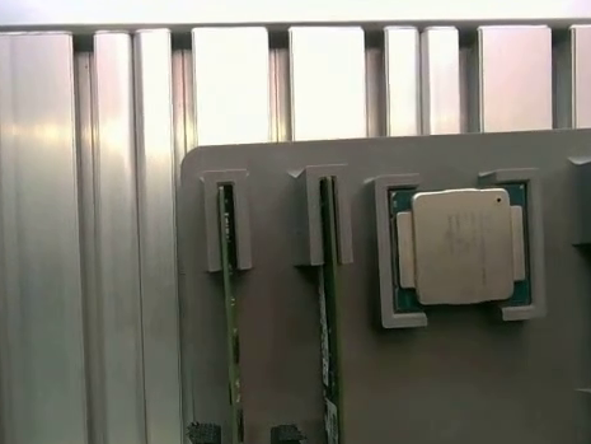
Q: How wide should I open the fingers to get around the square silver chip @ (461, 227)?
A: Around 37 mm.
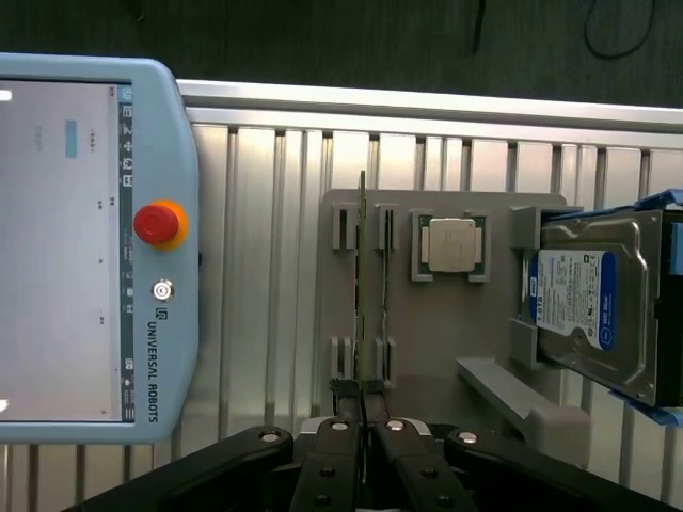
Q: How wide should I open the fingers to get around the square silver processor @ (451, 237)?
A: Around 40 mm.
